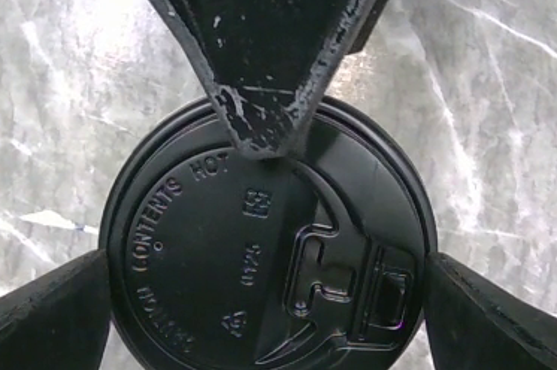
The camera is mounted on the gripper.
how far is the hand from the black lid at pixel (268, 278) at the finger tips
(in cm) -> 0.4 cm
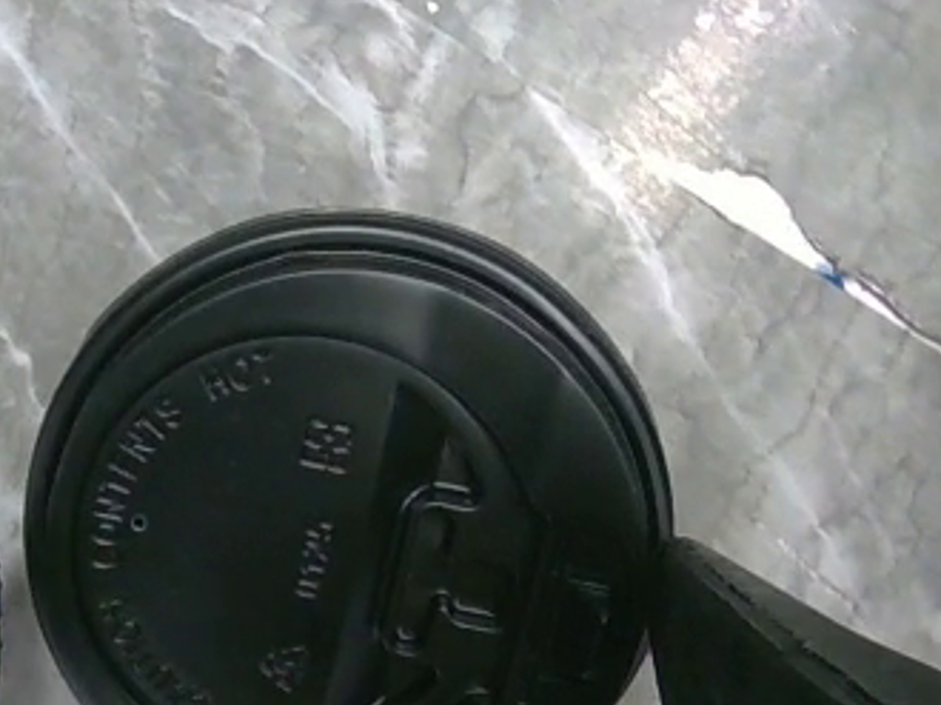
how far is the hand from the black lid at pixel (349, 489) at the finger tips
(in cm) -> 1.5 cm
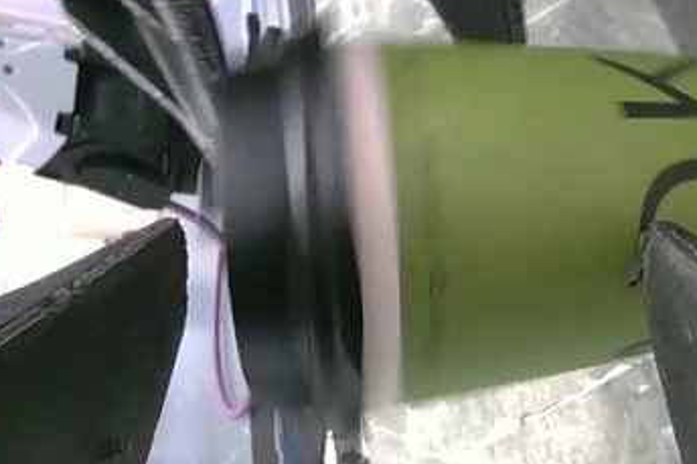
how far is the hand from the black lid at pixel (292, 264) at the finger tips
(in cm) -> 2.5 cm
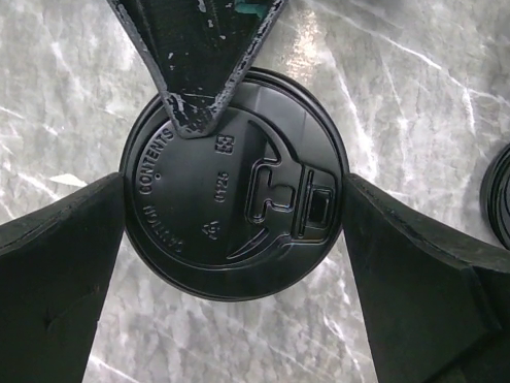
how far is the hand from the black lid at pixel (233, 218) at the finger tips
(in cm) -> 1.3 cm
